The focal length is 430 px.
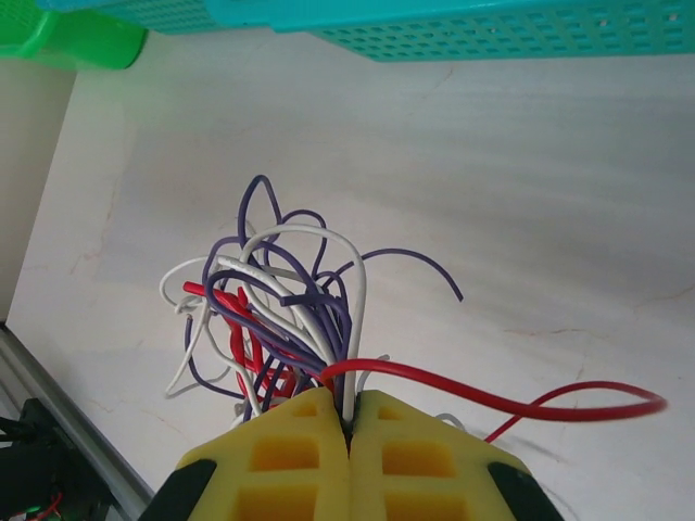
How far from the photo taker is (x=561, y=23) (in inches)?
6.41

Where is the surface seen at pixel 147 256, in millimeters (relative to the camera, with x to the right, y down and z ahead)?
(-187, -4, 400)

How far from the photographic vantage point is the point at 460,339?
219 mm

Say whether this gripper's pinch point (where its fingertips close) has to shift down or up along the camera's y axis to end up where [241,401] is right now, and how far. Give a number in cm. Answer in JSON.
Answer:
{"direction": "down", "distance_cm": 6.5}

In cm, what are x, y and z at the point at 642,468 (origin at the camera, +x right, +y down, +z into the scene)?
(11.9, 8.3, 16.9)

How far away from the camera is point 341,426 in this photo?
0.07 meters

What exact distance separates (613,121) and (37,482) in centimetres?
52.4

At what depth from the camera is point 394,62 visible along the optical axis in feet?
0.88

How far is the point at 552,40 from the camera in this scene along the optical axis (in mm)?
184

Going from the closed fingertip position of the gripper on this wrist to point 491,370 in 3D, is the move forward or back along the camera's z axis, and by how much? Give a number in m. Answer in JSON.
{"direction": "forward", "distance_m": 0.114}

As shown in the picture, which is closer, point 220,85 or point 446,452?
point 446,452

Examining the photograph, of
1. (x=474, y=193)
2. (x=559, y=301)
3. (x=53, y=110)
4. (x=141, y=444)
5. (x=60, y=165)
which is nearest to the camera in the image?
(x=559, y=301)

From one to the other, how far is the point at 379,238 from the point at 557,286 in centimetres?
10.1

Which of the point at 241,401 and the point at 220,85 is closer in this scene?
the point at 241,401

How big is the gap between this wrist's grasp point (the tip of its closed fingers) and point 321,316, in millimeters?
26

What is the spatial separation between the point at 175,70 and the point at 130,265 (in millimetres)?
199

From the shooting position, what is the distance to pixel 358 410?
0.08 meters

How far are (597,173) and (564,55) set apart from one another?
60mm

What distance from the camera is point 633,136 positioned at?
0.19 metres

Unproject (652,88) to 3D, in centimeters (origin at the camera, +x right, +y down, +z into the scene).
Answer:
(13.5, -7.6, 18.6)

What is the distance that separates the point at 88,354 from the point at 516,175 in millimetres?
437

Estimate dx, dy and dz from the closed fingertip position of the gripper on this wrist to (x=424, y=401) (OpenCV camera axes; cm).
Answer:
(4.0, 4.1, 13.1)

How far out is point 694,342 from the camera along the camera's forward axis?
166 millimetres

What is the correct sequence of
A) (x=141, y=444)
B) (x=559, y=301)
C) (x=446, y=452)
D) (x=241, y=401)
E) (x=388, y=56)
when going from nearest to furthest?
(x=446, y=452) → (x=559, y=301) → (x=388, y=56) → (x=241, y=401) → (x=141, y=444)

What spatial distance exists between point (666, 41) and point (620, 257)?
0.287 ft

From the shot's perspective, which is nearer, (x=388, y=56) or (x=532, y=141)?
(x=532, y=141)

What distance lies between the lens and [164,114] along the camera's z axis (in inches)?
16.57
